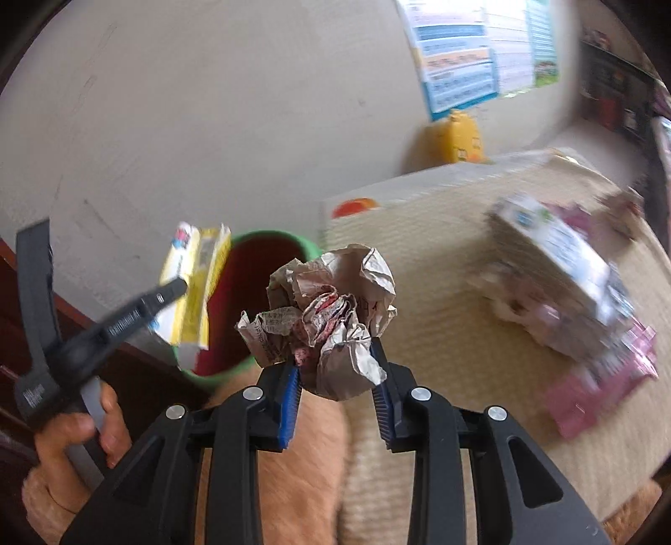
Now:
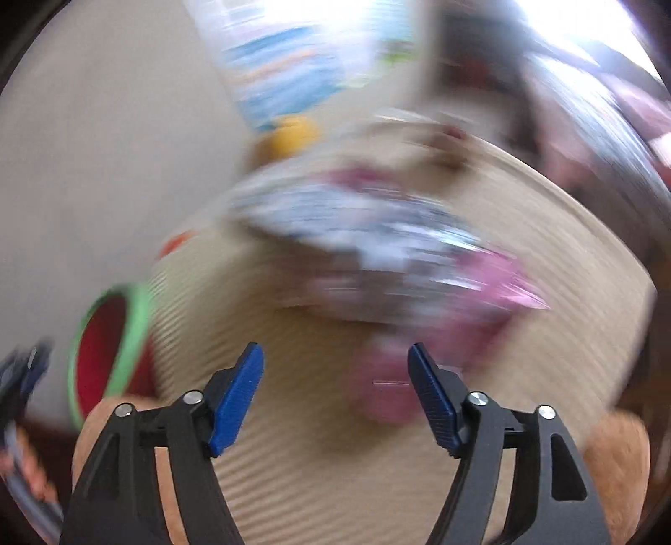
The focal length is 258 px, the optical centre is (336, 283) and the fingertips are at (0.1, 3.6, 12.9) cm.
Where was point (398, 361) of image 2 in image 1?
[591, 394]
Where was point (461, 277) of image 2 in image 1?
[630, 342]
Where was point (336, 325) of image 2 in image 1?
[532, 345]
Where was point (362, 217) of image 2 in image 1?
[598, 274]
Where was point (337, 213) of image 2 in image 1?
[583, 263]
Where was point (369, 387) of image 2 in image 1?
[568, 408]
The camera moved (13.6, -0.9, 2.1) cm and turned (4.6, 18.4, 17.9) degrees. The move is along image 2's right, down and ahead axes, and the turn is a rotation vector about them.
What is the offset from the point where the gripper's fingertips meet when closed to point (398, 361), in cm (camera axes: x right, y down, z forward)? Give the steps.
Match in image 1: (591, 394)
Lens distortion: too large to triangulate
Depth ≈ 14.7 cm
Right of the camera ≈ 3.8 cm
Down from the camera ≈ 4.7 cm
Offset = (right, down, depth) - fingertips = (3.8, 4.7, 14.7) - (0.1, 3.6, 12.9) = (3.7, 1.1, 1.8) cm
Would closing now pinch that exact spot? maybe
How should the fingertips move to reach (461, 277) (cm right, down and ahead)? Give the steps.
Match in image 1: (630, 342)
Lens distortion: too large to triangulate
Depth ≈ 15.3 cm
Right of the camera ≈ 8.1 cm
Down from the camera ≈ -0.4 cm
Offset = (right, down, depth) - fingertips = (8.1, -0.4, 15.3) - (0.1, 3.6, 12.9) = (8.0, -4.0, 2.4) cm
Would closing now pinch that exact spot? no
